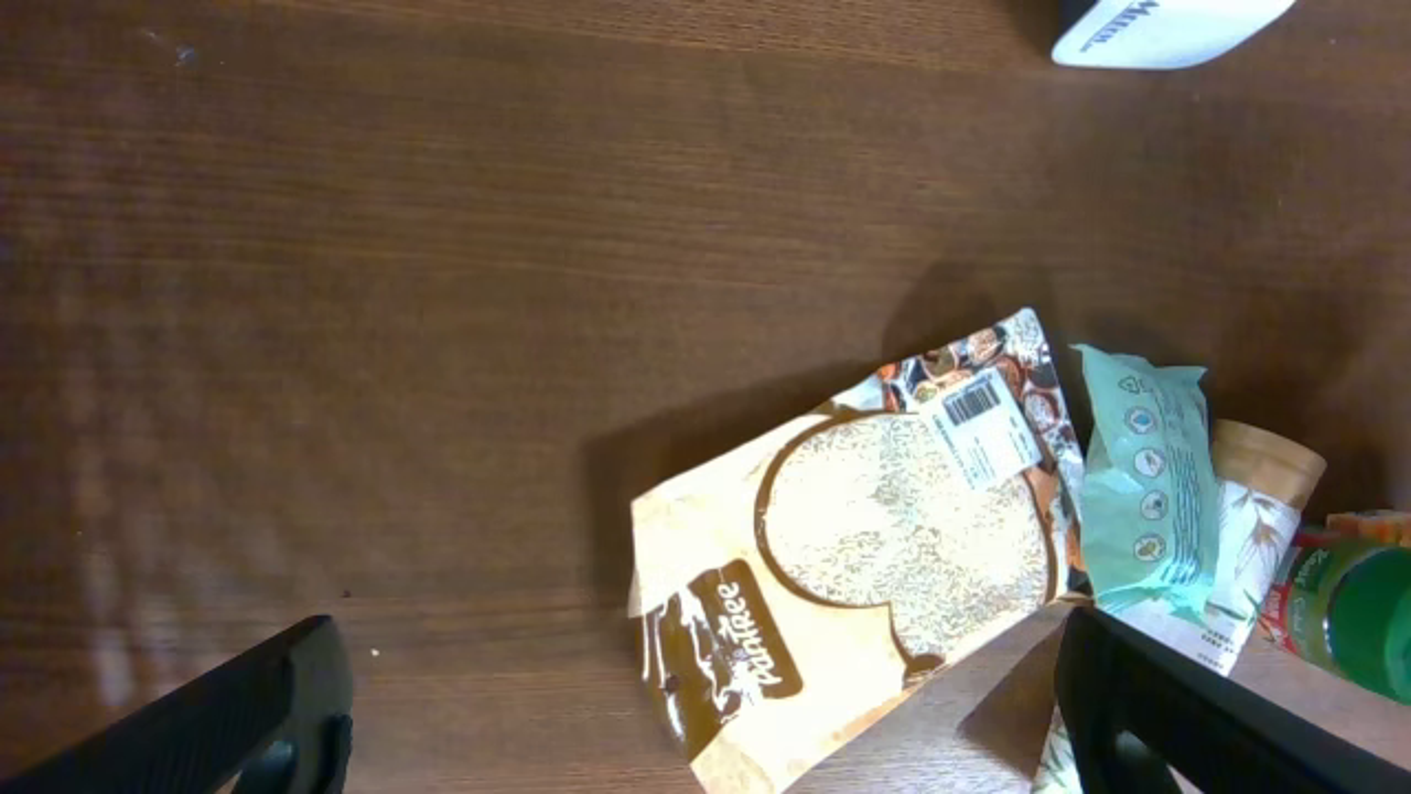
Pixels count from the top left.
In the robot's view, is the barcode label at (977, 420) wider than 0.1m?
no
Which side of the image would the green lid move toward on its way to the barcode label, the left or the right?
left
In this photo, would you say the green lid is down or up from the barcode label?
down
